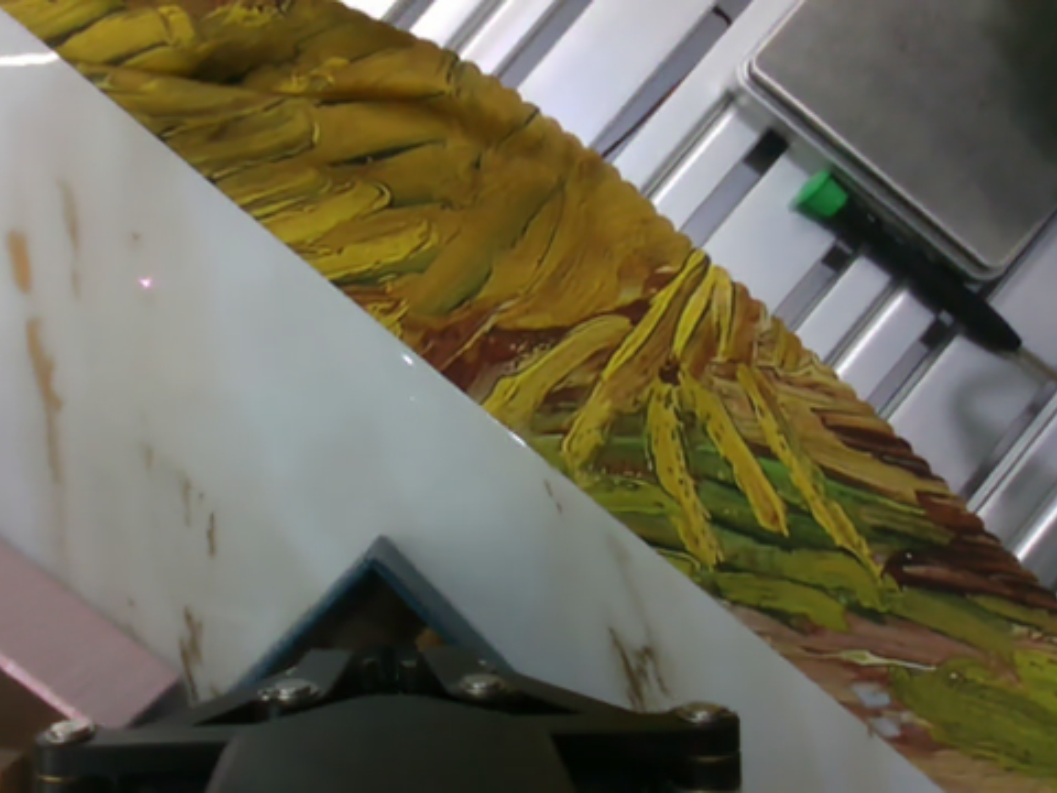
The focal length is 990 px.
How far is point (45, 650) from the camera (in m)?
0.26
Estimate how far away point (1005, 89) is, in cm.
31.2
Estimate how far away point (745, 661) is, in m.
0.31
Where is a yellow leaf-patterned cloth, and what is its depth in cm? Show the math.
Position in the image: (459, 216)
Edges: (518, 431), (680, 236)
Span in pixels = sqrt((680 - 518)^2 + (431 - 236)^2) = 254 px
Physical span ≈ 8.1 cm
Distance = focal length * physical span / span in pixels = 990 * 8.1 / 254 = 31.6 cm
